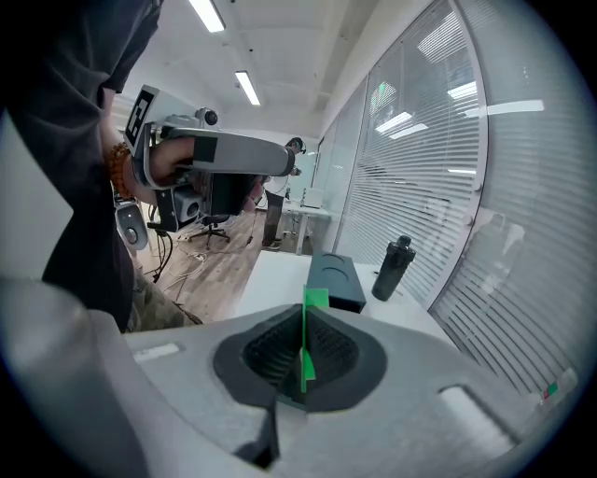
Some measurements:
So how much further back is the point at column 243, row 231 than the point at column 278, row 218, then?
61 cm
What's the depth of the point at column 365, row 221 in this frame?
93 cm
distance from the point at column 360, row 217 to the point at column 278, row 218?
123 cm
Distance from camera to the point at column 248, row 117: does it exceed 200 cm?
Yep
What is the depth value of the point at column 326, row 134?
274 cm
